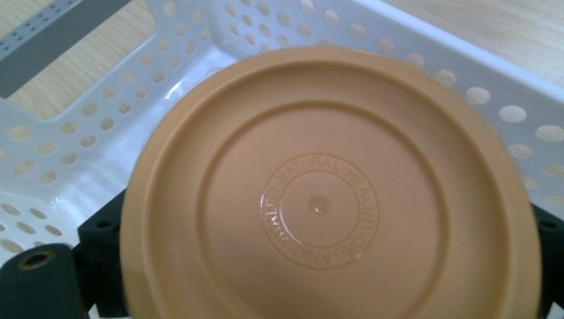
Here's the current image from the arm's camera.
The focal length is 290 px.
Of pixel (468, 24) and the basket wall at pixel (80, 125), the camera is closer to the basket wall at pixel (80, 125).
